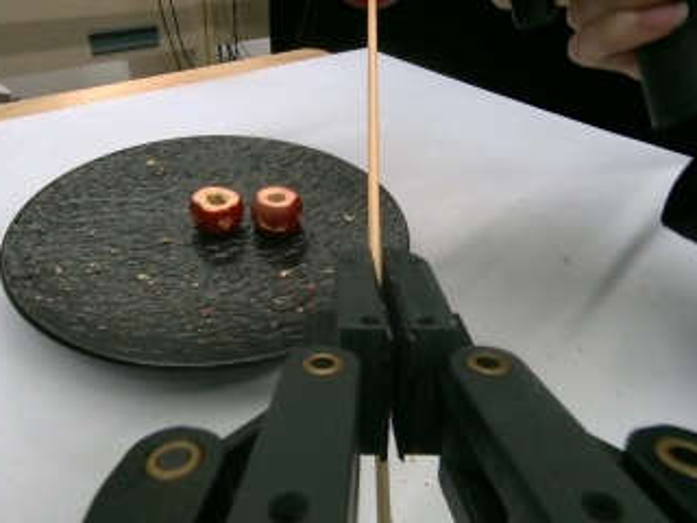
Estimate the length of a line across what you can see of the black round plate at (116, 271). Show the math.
Actual span ≈ 16.4 cm
Edges: (1, 251), (336, 251)
Apparent span = 336 − 1 = 335 px
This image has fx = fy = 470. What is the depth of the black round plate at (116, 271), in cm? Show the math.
Depth = focal length × actual span ÷ apparent span = 470 × 16.4 ÷ 335 = 23.0 cm
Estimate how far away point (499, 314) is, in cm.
25.0
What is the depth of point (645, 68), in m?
0.175
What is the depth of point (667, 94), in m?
0.170
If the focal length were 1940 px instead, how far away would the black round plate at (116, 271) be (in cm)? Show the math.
Depth = focal length × actual span ÷ apparent span = 1940 × 16.4 ÷ 335 = 95.0 cm
